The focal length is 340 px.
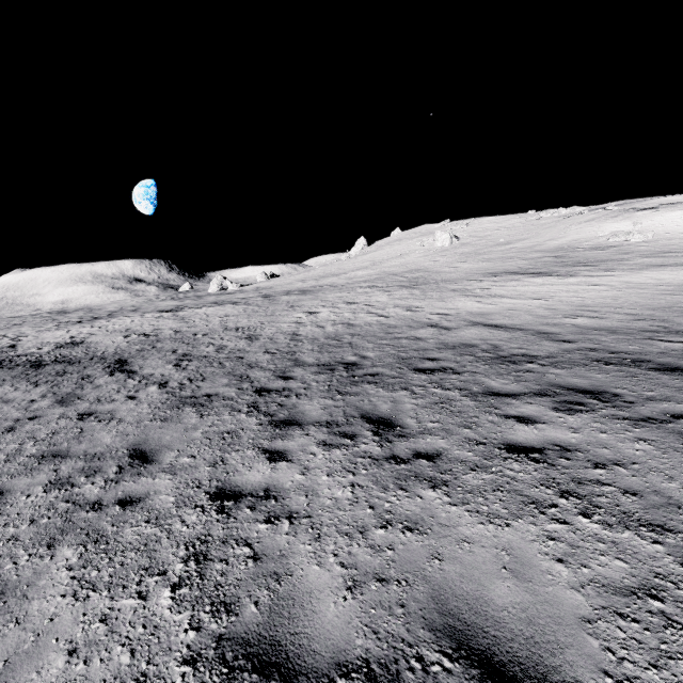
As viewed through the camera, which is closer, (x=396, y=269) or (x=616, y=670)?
(x=616, y=670)

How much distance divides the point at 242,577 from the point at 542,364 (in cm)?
802

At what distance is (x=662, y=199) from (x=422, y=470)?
5223cm

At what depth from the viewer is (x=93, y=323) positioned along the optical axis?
30891 mm

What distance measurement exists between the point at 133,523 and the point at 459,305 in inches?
649

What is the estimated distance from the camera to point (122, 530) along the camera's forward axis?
13.1 ft

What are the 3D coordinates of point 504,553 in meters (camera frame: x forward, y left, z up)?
(3.19, -1.52, -1.98)

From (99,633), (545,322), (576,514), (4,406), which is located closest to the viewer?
(99,633)

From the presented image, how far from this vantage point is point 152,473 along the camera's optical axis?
17.1ft

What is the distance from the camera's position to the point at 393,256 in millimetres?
52156

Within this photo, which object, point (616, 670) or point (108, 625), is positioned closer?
point (616, 670)

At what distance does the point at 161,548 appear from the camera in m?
3.68

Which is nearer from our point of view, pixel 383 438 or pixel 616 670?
pixel 616 670

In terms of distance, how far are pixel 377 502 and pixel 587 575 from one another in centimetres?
203

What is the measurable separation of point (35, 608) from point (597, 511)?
18.1 feet

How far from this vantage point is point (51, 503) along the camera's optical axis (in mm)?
4691

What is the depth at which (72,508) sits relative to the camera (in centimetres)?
453

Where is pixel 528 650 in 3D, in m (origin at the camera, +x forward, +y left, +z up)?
(2.39, -1.31, -2.16)

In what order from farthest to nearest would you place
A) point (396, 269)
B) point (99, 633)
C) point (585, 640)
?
point (396, 269) > point (99, 633) > point (585, 640)

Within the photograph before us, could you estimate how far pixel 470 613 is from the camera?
8.81 ft

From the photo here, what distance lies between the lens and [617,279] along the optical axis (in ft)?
61.6

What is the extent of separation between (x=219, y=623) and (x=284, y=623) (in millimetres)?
546

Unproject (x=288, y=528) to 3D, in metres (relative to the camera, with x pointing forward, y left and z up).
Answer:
(3.78, 0.58, -2.07)
